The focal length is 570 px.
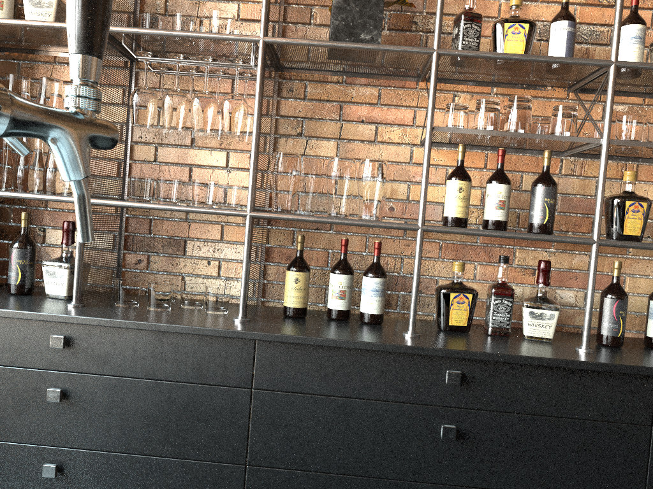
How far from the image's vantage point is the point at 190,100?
2.07 metres

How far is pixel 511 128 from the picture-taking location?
75.3 inches

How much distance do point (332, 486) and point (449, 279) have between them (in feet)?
2.94

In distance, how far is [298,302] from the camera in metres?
2.00

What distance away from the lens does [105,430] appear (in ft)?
5.85

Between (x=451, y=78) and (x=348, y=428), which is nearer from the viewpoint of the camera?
(x=348, y=428)

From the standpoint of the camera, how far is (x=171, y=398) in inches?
69.7

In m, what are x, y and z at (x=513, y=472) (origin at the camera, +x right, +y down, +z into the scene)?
(0.57, 0.70, 1.74)

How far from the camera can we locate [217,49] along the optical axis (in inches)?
83.4

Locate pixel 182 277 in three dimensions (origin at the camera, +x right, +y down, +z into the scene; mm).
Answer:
(-574, 131, 2248)

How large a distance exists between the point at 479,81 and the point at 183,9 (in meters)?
1.18

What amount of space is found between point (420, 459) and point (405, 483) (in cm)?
9

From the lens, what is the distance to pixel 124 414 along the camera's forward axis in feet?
5.84

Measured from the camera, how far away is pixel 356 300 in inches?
87.7

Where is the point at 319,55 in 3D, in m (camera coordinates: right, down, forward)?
(-0.03, -0.73, 2.19)

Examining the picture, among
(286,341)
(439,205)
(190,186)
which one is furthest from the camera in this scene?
(439,205)

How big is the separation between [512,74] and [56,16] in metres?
1.67

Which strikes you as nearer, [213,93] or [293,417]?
[293,417]

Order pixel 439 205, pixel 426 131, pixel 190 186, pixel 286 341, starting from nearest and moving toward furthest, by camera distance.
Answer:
pixel 286 341 → pixel 426 131 → pixel 190 186 → pixel 439 205

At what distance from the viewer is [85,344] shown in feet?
5.83

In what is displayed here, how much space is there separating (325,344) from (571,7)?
1589mm

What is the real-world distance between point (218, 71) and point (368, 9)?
584 mm

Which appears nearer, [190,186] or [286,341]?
[286,341]
